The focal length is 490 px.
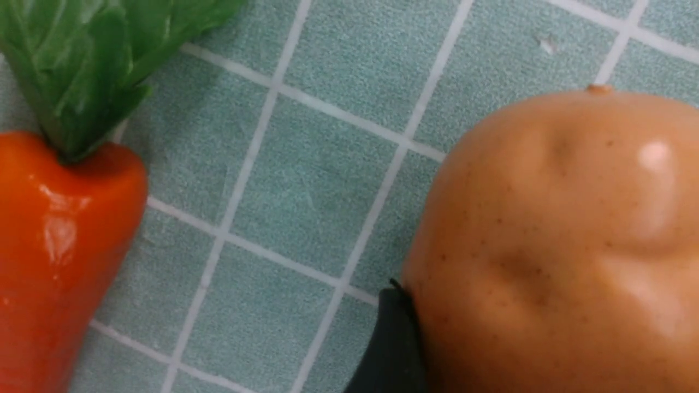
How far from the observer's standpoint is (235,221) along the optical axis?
147mm

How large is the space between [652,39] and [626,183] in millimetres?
67

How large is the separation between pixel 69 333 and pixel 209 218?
0.155 ft

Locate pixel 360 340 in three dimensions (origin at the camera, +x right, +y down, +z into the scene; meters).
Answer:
(0.002, 0.042, 0.149)

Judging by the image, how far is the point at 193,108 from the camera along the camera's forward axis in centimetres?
14.2

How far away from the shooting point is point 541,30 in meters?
0.12

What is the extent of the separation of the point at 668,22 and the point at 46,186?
0.506ft

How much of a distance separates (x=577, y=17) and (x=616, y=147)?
0.197 feet

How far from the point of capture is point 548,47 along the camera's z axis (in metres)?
0.12

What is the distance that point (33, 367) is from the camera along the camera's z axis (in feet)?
0.43

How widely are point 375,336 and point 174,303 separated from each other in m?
0.09

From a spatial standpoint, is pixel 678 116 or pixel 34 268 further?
pixel 34 268

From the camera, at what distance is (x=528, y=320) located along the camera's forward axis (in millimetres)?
81

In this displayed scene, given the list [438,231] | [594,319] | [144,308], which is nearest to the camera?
[594,319]

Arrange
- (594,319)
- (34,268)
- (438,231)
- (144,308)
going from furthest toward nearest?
(144,308)
(34,268)
(438,231)
(594,319)

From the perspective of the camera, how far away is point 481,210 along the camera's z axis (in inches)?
3.44

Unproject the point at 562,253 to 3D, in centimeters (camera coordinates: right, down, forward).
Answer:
(3.3, 0.8, 7.9)

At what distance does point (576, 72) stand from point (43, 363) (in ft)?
0.52

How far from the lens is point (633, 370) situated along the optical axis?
0.07 m

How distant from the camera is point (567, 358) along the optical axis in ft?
0.25

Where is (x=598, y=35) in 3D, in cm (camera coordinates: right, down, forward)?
(6.1, -4.2, 12.3)

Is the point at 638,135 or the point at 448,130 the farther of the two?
the point at 448,130

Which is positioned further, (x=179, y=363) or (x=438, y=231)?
(x=179, y=363)
